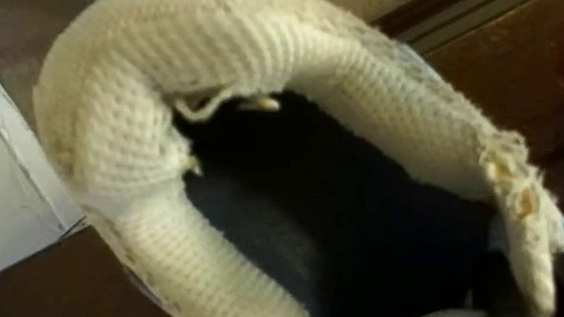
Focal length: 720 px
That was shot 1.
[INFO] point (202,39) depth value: 5.5 inches
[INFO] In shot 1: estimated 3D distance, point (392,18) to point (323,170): 46.6 inches
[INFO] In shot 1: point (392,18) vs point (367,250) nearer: point (367,250)
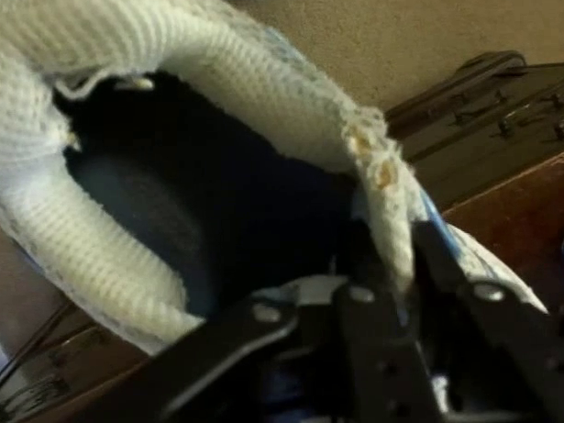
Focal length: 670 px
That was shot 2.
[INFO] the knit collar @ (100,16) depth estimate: 5.4 inches
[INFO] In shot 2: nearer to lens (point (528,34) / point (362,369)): point (362,369)
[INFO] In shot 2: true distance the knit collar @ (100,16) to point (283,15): 45.4 inches
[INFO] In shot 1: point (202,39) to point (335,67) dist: 1.0 inches
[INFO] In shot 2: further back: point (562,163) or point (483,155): point (483,155)
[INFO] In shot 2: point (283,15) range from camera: 48.9 inches
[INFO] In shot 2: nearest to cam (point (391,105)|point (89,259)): point (89,259)
